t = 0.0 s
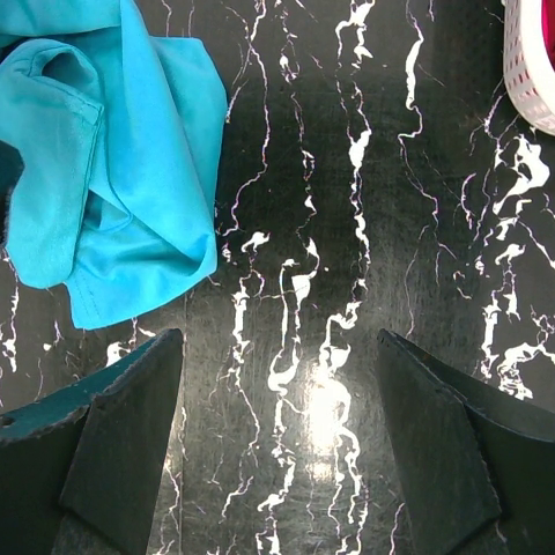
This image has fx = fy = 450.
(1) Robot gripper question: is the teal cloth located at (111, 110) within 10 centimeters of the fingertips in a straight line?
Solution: No
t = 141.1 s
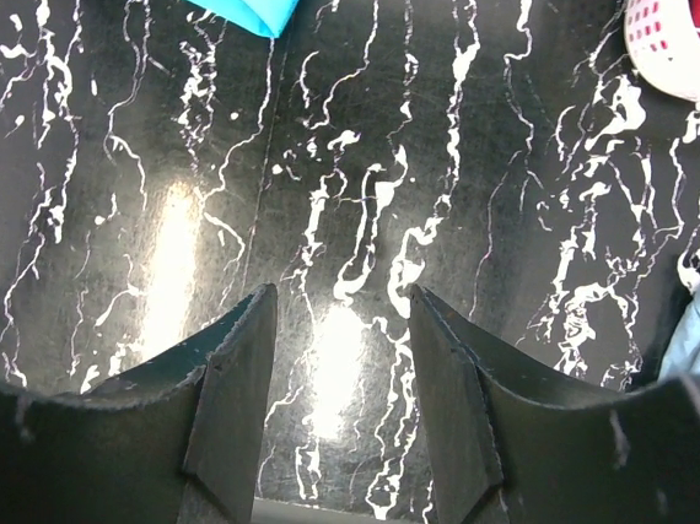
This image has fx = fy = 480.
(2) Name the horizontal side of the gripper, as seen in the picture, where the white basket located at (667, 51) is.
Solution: Right
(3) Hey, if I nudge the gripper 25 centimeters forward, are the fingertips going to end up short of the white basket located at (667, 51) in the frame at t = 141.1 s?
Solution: No
